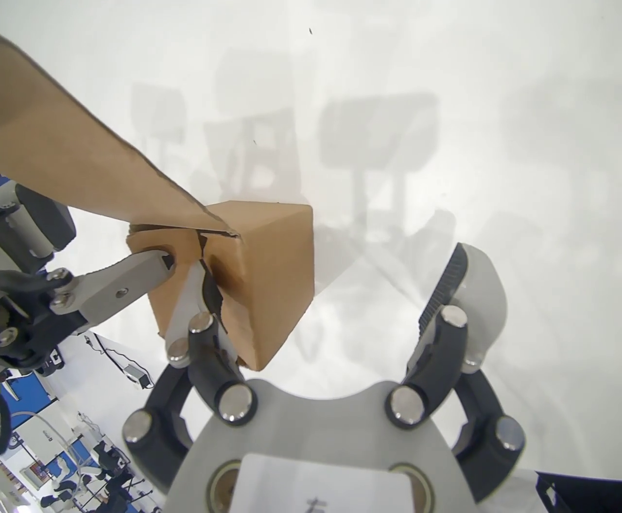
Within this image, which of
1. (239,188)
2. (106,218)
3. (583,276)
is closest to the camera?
(583,276)

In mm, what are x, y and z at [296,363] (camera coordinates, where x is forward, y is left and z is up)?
(227, 23, -113)

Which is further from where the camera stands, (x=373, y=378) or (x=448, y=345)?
(x=373, y=378)

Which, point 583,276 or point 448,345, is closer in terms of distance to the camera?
point 448,345

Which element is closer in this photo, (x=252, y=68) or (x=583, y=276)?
(x=583, y=276)

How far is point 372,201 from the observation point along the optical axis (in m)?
0.152

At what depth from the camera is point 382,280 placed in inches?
6.58

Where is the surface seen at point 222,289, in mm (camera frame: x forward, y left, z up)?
(113, 47, -21)

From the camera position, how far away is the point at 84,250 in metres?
0.316

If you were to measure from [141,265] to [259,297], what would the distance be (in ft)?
0.217

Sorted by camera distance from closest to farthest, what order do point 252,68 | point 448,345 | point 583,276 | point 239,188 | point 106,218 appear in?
point 448,345
point 583,276
point 252,68
point 239,188
point 106,218

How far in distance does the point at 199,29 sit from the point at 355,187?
165 millimetres

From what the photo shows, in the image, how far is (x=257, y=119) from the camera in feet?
0.533

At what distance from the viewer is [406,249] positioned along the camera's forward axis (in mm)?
155

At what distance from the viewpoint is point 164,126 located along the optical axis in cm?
19.4

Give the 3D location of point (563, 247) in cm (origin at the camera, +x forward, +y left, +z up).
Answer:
(12.3, -13.3, 0.0)

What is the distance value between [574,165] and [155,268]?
225 millimetres

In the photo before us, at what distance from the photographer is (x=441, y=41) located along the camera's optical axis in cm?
11.4

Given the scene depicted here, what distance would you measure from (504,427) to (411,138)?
0.440 ft

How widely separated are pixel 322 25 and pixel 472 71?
0.288ft

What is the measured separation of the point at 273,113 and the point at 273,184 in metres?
0.048

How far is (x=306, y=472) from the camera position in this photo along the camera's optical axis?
1.82 inches

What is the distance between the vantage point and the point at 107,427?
96.83 inches
